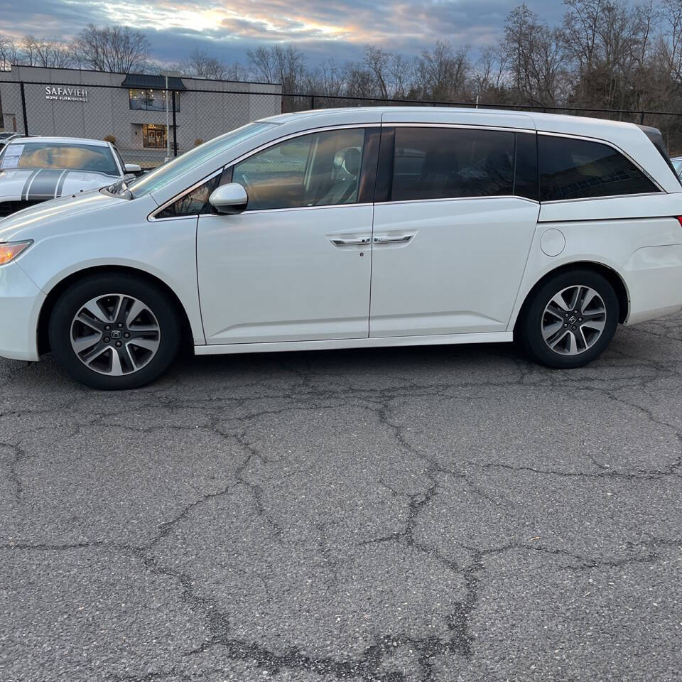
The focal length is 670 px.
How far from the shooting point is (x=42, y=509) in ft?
10.2

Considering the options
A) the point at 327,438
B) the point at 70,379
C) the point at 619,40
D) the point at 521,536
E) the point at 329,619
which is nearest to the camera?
the point at 329,619

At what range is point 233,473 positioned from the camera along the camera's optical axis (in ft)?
11.5

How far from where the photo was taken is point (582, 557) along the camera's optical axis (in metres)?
2.84

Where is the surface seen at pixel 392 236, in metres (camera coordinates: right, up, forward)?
(0.35, 0.72, 4.59)

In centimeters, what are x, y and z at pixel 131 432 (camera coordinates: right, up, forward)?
(-123, -54, 396)

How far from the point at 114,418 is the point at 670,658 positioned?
10.5 ft

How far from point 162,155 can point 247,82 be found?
10447 mm

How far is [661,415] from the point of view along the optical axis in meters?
4.44

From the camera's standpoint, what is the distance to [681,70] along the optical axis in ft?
138

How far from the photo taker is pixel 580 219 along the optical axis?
4922 millimetres

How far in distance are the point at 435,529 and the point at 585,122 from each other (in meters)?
3.50

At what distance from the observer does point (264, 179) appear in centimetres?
452

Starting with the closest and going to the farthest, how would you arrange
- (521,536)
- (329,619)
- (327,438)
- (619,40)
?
(329,619) → (521,536) → (327,438) → (619,40)

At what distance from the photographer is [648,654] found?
90.1 inches

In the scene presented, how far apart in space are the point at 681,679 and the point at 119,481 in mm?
2563

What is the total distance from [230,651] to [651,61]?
50.2 m

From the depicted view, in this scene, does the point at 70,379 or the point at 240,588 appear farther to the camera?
the point at 70,379

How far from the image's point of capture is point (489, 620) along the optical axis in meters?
2.44

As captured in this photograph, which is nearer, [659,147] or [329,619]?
[329,619]

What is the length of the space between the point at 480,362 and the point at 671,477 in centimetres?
200

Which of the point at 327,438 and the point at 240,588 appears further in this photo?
the point at 327,438

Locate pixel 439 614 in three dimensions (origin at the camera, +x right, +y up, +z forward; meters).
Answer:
(0.36, -1.00, 2.46)
